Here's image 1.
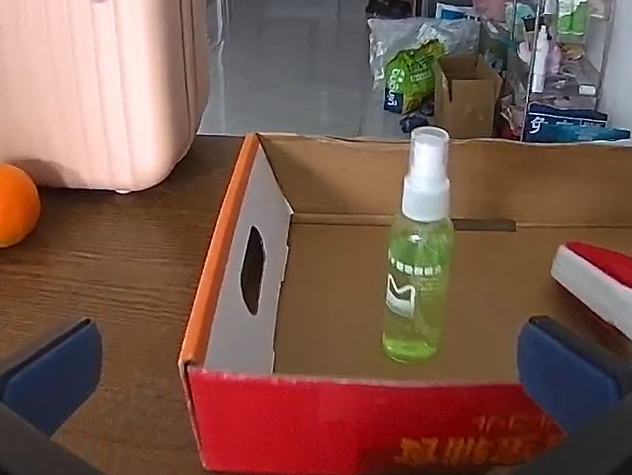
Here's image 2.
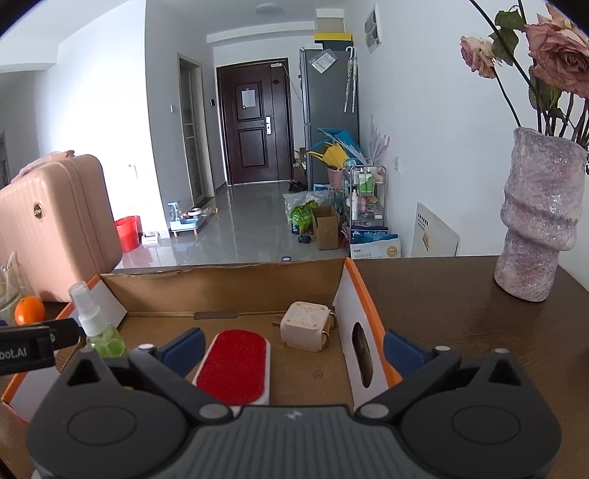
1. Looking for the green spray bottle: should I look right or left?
left
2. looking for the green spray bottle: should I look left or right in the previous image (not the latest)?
right
